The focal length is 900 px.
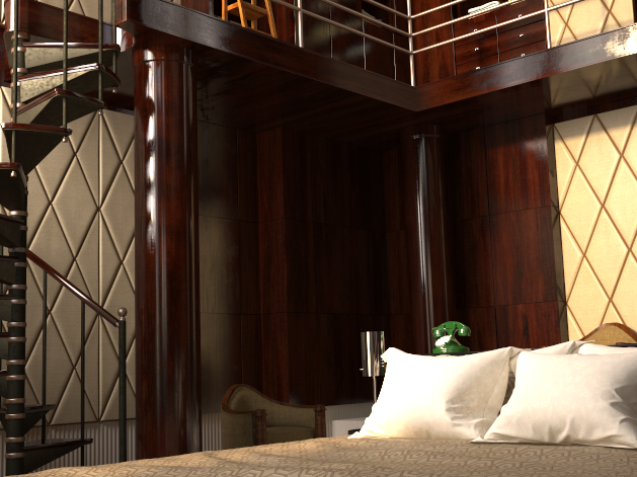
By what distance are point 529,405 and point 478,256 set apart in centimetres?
360

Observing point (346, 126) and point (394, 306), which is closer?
point (346, 126)

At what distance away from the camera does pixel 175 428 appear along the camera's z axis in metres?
4.14

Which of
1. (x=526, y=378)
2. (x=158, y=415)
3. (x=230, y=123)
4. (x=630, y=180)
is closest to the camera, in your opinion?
(x=526, y=378)

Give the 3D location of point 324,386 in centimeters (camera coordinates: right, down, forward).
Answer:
(4, 97, 590)

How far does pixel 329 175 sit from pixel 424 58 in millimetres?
1241

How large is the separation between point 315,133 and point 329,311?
121cm

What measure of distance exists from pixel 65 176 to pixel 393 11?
2.29 metres

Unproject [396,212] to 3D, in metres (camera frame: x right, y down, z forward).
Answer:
(0.57, -0.19, 6.54)

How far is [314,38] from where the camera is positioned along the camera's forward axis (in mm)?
5968

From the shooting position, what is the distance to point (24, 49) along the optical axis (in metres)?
4.20

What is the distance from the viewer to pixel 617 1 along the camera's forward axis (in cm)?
560

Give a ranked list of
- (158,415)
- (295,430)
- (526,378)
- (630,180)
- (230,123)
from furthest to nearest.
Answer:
(230,123), (630,180), (295,430), (158,415), (526,378)

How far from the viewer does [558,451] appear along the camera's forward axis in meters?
2.17

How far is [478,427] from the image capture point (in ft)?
8.69

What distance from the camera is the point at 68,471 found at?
226cm

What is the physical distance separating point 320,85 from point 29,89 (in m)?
1.64

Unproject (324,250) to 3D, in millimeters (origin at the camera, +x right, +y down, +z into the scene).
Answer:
(42, 82, 6069)

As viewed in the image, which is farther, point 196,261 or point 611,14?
point 611,14

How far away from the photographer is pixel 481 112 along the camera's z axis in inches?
226

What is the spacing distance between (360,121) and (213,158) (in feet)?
3.21

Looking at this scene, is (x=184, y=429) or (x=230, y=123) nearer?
(x=184, y=429)

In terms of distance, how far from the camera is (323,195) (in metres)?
6.13
